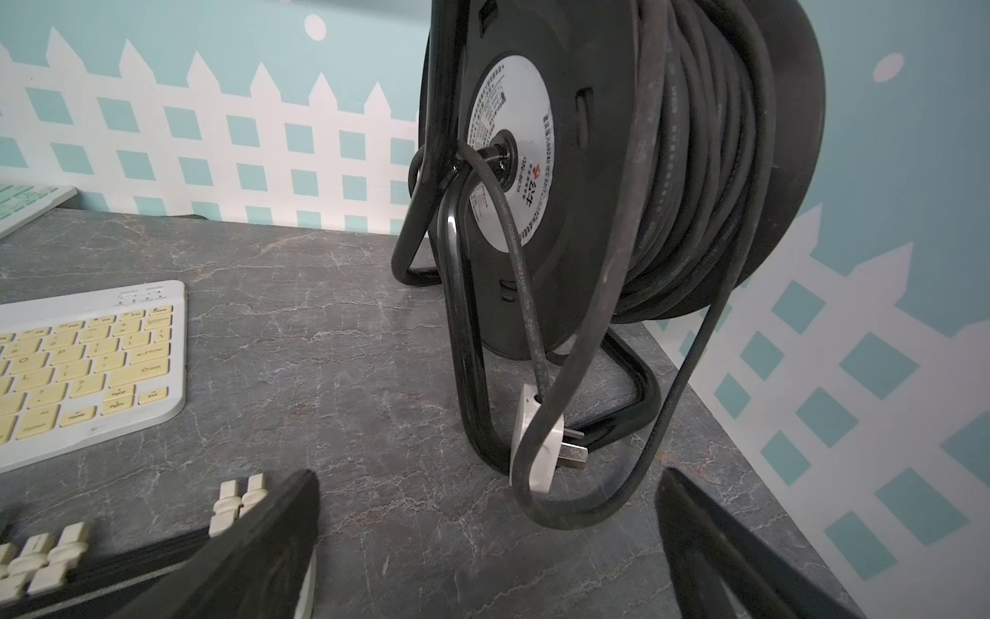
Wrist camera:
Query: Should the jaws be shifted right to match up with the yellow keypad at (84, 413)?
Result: No
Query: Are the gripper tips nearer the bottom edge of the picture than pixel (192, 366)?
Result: Yes
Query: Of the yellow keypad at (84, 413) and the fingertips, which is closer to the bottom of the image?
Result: The fingertips
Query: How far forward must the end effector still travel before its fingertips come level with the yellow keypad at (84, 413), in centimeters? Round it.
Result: Around 9 cm
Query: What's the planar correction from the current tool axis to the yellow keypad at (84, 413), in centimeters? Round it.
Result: 24 cm left, 6 cm down
